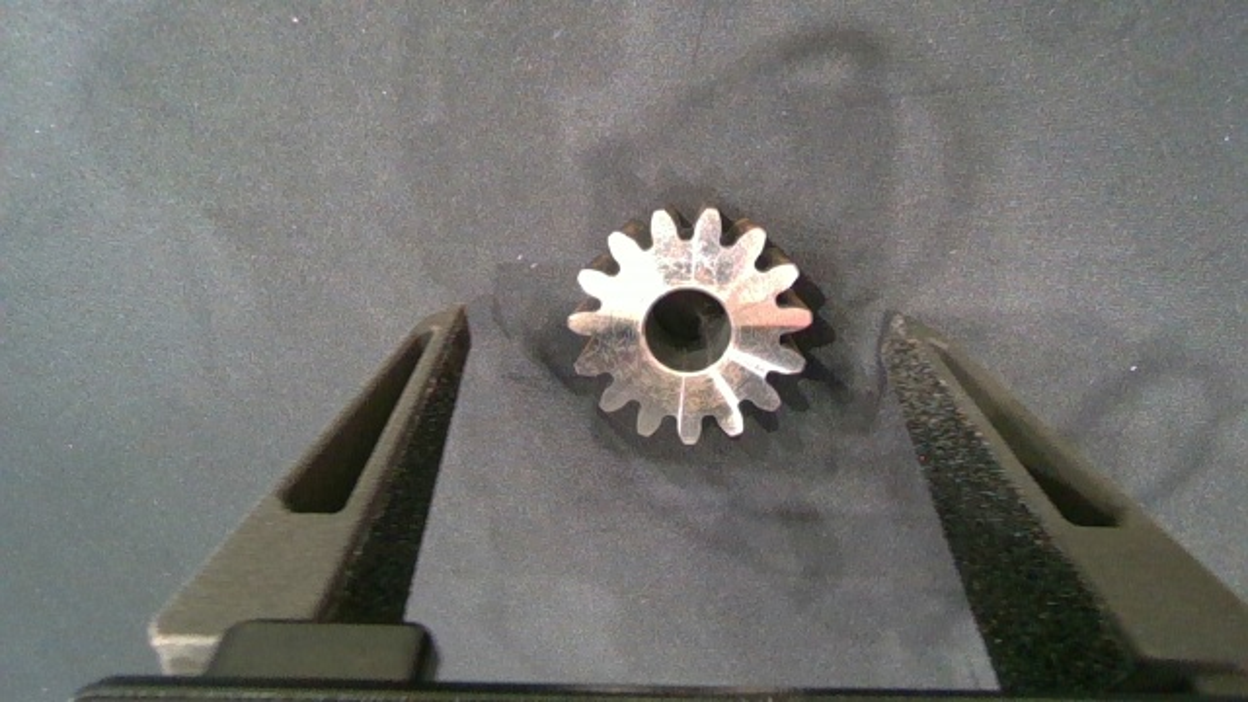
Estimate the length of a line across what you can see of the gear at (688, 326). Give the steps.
Physical size ~ 3.7 cm
Edge pixels: (672, 414), (711, 210)
Apparent size = sqrt((711 - 672)**2 + (414 - 210)**2) = 208 px
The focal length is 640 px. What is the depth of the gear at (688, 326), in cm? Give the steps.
Depth = focal length * physical size / apparent size = 640 * 3.7 / 208 = 11.4 cm
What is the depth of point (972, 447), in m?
0.091
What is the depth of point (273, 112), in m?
0.130
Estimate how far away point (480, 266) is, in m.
0.135
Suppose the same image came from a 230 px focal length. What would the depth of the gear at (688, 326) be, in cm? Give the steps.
Depth = focal length * physical size / apparent size = 230 * 3.7 / 208 = 4.1 cm
